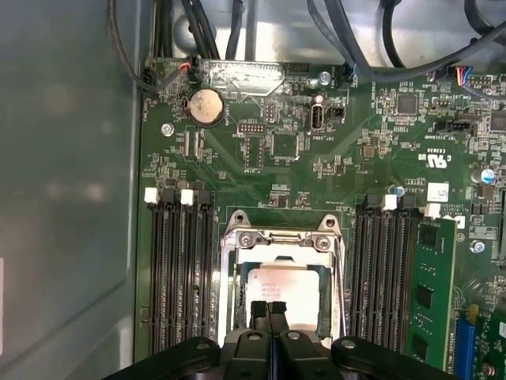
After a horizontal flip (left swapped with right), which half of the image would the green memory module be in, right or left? left
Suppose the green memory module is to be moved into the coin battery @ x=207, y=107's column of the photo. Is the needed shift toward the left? yes
